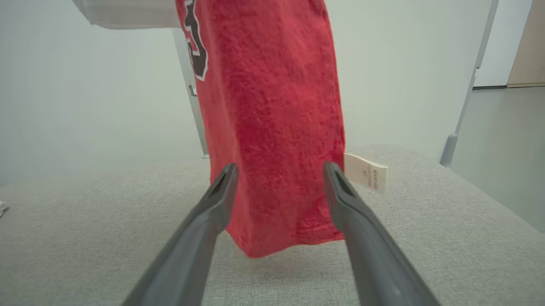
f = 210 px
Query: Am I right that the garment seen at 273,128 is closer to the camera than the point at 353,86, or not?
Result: Yes.
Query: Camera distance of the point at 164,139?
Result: Around 79.0 centimetres.
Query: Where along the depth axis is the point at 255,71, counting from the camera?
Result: Around 14.2 centimetres.
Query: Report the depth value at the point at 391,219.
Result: Around 28.5 centimetres.
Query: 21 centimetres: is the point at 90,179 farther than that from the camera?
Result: Yes.
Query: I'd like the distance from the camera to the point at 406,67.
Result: Around 71.7 centimetres.
